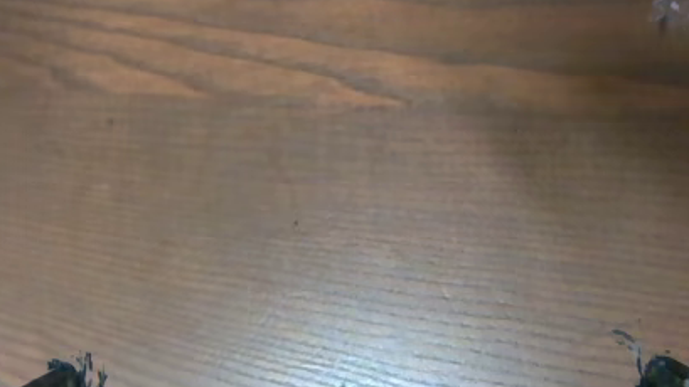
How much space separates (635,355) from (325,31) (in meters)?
0.195

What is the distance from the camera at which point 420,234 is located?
0.241m

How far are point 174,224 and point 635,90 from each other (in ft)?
0.727

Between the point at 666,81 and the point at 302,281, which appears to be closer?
the point at 666,81

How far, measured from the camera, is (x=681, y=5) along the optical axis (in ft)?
0.708

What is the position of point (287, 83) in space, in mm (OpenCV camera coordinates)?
(-28, -53, 268)

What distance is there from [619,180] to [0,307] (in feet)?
1.090

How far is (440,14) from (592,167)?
0.094 m

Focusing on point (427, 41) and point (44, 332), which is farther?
point (44, 332)

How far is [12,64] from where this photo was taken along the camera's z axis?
1.077 feet

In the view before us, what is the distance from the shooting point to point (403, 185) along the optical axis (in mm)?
245

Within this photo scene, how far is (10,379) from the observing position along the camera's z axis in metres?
0.308

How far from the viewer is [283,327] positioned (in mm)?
257

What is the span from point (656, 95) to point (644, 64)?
0.013 metres

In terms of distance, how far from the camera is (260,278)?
0.864 feet

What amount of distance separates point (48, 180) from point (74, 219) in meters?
0.030

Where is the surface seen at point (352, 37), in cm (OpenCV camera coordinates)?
(0.4, -7.3, 25.9)

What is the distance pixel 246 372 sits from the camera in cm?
26.1

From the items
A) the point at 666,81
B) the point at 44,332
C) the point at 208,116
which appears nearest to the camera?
the point at 666,81

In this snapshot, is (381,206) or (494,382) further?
(381,206)

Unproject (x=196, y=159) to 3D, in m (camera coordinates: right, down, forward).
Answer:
(-0.075, -0.017, 0.281)

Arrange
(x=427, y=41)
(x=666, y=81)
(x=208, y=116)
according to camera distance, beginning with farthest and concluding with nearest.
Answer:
1. (x=208, y=116)
2. (x=427, y=41)
3. (x=666, y=81)

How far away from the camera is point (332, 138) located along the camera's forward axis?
25.8cm
